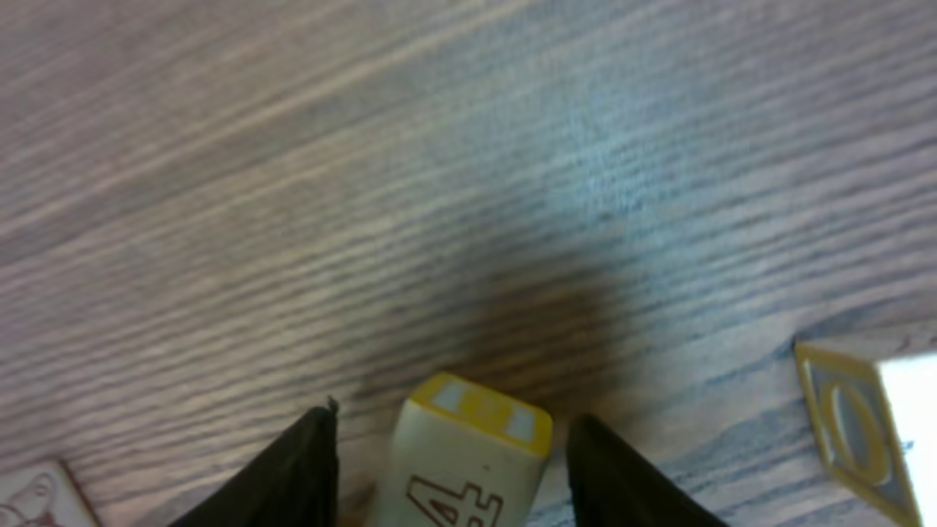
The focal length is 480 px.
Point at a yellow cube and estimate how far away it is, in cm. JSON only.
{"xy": [470, 445], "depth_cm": 8.8}
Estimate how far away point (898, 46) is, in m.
0.10
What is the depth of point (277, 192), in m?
0.13
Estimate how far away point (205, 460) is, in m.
0.13
